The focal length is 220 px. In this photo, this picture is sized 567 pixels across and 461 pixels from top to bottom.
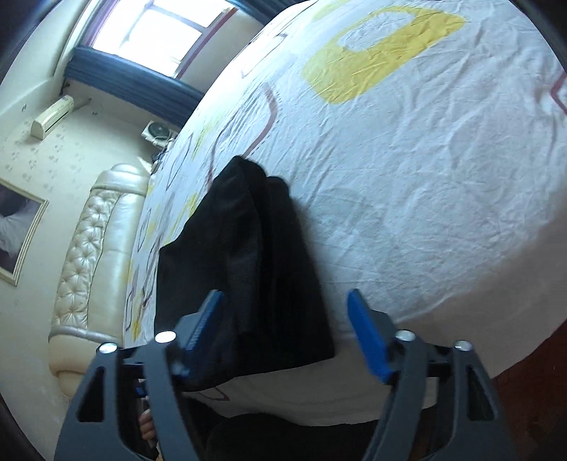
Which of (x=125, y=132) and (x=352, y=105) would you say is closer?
(x=352, y=105)

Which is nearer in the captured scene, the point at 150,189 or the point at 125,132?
the point at 150,189

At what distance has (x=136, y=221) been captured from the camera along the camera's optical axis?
141.0 cm

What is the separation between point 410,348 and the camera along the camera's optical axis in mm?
63

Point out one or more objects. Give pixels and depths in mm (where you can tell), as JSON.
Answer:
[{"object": "pants", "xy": [248, 270]}, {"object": "bed", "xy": [425, 177], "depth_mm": 112}]

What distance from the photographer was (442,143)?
107 mm

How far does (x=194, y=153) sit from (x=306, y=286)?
670 mm

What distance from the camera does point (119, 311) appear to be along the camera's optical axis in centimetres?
100.8

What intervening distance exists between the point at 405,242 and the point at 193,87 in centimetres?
317.6

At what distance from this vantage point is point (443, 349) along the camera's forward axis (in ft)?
0.210

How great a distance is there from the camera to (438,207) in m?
0.103

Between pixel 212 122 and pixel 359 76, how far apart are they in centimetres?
59.1

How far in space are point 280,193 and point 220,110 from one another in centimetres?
61.0

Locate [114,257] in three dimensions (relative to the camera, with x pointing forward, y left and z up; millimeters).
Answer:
(1180, 1202, -131)

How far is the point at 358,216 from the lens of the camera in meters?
0.144

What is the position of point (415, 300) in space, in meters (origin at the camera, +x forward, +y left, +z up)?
(0.101, -0.072, -0.034)

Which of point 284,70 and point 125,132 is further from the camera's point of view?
point 125,132

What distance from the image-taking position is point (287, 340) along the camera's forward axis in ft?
0.430
